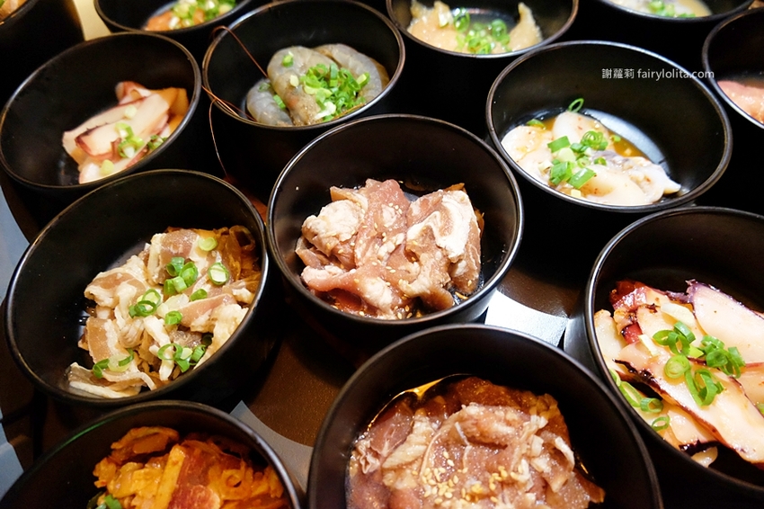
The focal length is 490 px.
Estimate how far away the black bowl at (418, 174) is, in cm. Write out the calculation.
Edges: (266, 227), (522, 227)
True size: about 14.5 cm
Size in pixels = 522 - 266 = 256 px
Depth = focal length * true size / size in pixels = 490 * 14.5 / 256 = 27.8 cm
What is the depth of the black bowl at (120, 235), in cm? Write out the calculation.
Edges: (6, 293), (280, 293)
True size: about 15.1 cm
Size in pixels = 280 - 6 = 274 px
Depth = focal length * true size / size in pixels = 490 * 15.1 / 274 = 27.0 cm
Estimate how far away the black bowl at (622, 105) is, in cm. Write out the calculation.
Edges: (526, 231), (729, 121)
True size: about 14.1 cm
Size in pixels = sqrt((729 - 526)^2 + (231 - 121)^2) = 231 px
Depth = focal length * true size / size in pixels = 490 * 14.1 / 231 = 29.9 cm
